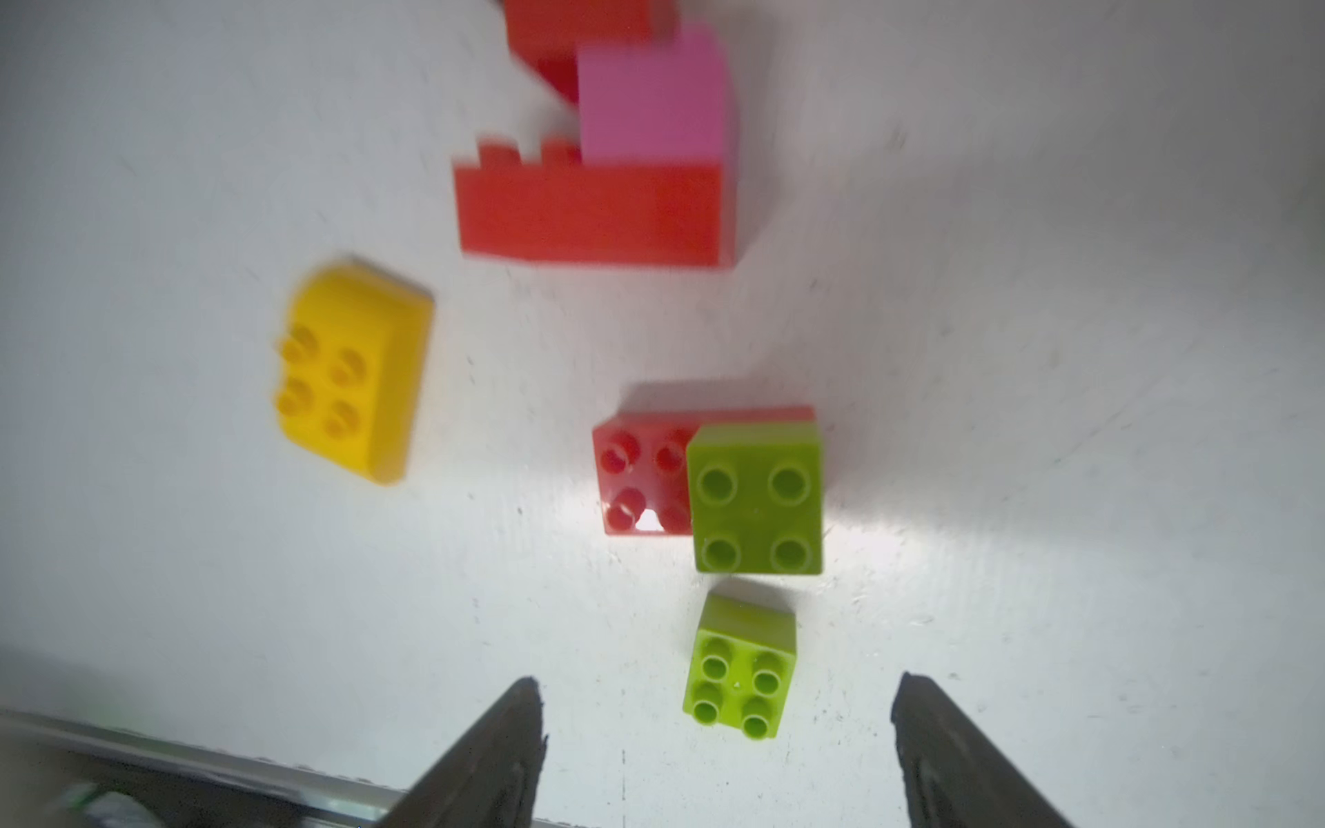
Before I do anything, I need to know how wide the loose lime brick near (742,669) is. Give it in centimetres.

3.0 centimetres

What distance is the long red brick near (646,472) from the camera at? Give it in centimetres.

13.0 centimetres

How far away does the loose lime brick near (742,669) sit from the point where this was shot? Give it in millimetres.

144 millimetres

